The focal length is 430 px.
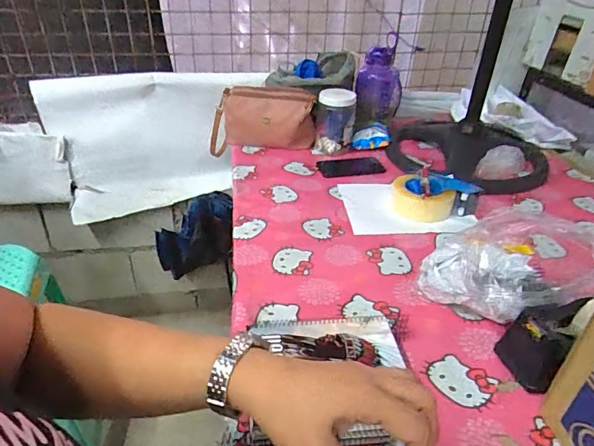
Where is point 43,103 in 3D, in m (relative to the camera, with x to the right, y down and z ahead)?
(-0.690, -0.324, 1.145)

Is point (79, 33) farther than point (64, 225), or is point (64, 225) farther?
point (64, 225)

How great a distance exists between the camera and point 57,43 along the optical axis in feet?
3.619

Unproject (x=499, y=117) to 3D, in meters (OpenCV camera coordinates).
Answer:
(0.564, -0.293, 1.229)

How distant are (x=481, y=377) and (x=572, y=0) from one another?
118.3cm

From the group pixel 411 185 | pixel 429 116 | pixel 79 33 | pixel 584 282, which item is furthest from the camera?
pixel 429 116

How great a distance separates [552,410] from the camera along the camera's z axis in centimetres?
53.6

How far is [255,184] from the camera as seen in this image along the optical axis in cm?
100.7

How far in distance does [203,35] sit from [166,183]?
44.5 centimetres

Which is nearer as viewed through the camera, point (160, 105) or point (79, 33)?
point (79, 33)

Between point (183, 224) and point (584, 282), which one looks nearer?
point (584, 282)

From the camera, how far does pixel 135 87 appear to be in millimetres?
1201

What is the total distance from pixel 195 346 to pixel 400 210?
69.1 centimetres

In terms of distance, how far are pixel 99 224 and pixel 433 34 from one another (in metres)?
1.201

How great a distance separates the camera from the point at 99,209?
126.8 cm

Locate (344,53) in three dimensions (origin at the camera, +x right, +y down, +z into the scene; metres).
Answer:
(0.127, -0.458, 1.175)

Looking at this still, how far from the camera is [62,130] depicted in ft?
3.885

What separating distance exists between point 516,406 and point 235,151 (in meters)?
0.860

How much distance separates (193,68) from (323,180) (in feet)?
1.696

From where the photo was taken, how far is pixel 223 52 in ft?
3.914

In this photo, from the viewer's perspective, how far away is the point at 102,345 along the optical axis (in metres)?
0.323

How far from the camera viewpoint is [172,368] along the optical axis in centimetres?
31.3

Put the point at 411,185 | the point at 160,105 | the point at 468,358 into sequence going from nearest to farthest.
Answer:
the point at 468,358
the point at 411,185
the point at 160,105
